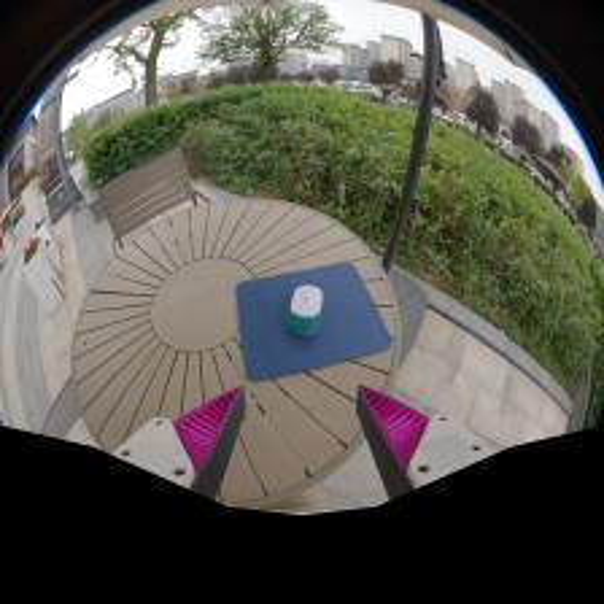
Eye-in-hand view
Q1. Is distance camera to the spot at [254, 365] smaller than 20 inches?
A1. Yes

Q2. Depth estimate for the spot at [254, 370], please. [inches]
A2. Maybe 14.2 inches.

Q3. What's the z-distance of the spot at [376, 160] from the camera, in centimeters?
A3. I'd estimate 132.4 centimeters.

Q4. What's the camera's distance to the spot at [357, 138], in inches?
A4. Approximately 56.7 inches.

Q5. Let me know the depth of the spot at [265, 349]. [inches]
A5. Looks like 15.2 inches.

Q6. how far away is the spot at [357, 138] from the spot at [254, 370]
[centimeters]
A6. Roughly 178.9 centimeters.

